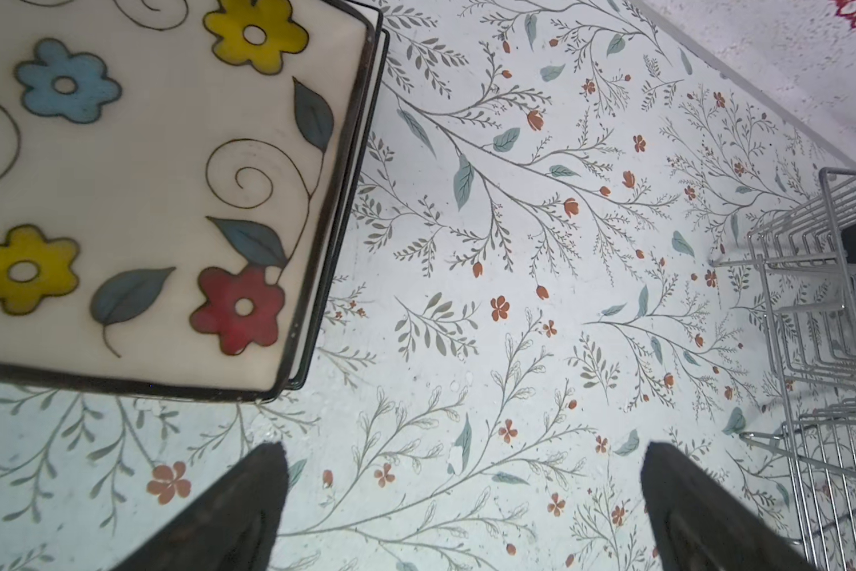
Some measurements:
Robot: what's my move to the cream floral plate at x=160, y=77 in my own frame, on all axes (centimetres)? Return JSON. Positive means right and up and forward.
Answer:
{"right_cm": -15.1, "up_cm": 7.2, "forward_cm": 15.0}
